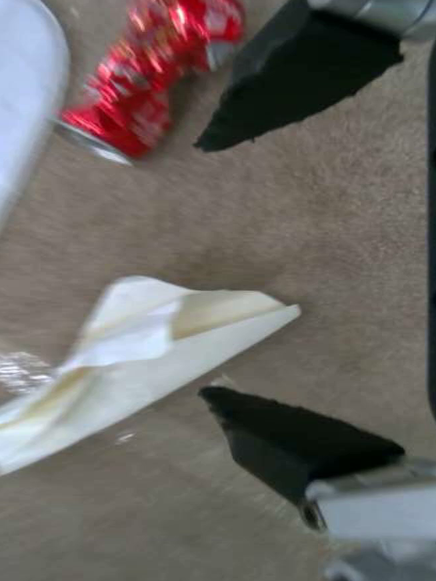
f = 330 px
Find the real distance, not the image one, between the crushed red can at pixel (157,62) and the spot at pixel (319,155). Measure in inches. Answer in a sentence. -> The straight-line distance between the crushed red can at pixel (157,62) and the spot at pixel (319,155) is 4.3 inches.
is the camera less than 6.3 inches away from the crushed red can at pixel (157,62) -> No.
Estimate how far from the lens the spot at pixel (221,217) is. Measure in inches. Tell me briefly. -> The depth of the spot at pixel (221,217) is 10.6 inches.
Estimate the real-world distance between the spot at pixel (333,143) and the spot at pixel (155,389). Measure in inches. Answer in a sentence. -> A string stretched from the spot at pixel (333,143) to the spot at pixel (155,389) would measure 8.9 inches.
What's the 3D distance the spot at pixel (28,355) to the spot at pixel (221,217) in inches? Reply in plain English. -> Straight-line distance, the spot at pixel (28,355) to the spot at pixel (221,217): 7.4 inches.
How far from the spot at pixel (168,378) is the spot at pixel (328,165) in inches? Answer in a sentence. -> In the real scene, the spot at pixel (328,165) and the spot at pixel (168,378) are separated by 7.7 inches, point to point.
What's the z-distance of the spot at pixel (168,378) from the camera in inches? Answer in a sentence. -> In camera coordinates, the spot at pixel (168,378) has a depth of 10.7 inches.
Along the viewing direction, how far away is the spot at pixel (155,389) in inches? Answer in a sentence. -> The estimated depth of the spot at pixel (155,389) from the camera is 10.8 inches.
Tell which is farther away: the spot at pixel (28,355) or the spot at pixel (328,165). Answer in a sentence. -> For the spot at pixel (28,355) versus the spot at pixel (328,165), the deeper object is the spot at pixel (28,355).
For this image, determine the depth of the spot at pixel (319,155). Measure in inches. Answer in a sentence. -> Looking through the camera, the spot at pixel (319,155) is about 10.0 inches away.
